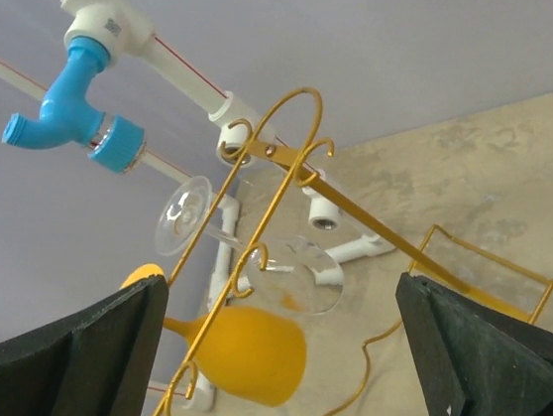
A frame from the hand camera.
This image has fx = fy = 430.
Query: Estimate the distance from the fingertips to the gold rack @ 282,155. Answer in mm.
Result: 160 millimeters
